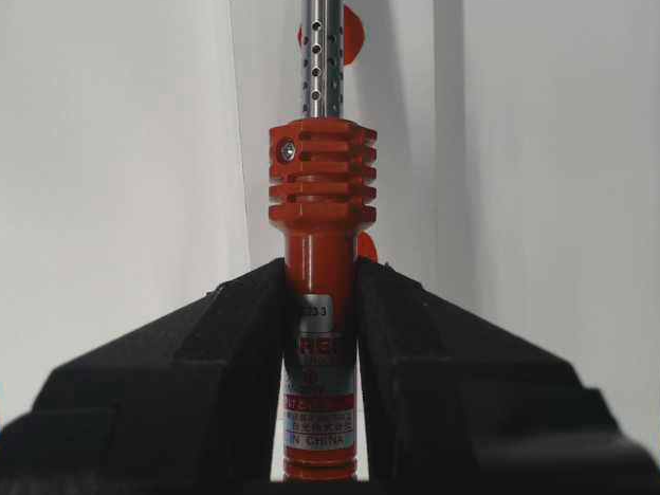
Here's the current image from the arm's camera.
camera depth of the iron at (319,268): 14.8 cm
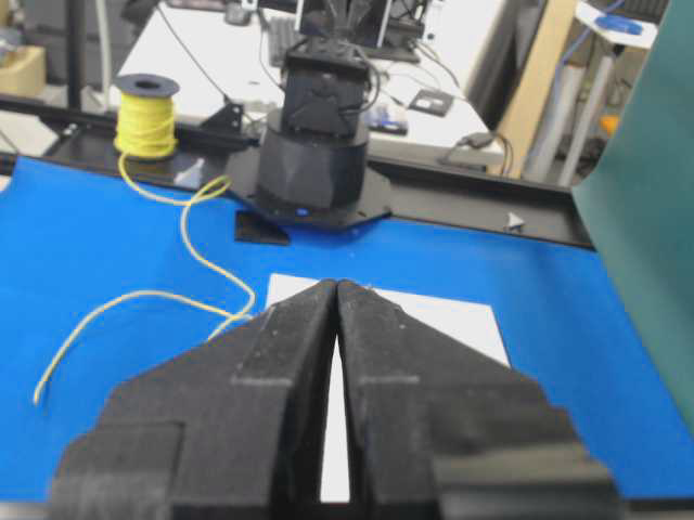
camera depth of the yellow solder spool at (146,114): 81.6 cm
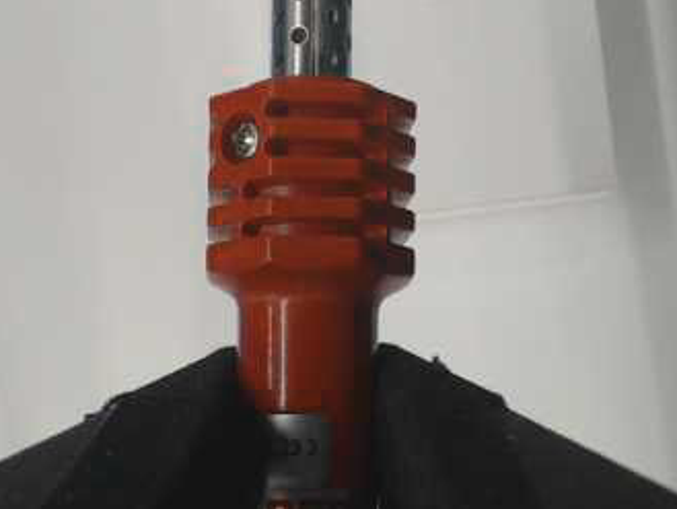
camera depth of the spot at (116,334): 27.8 cm
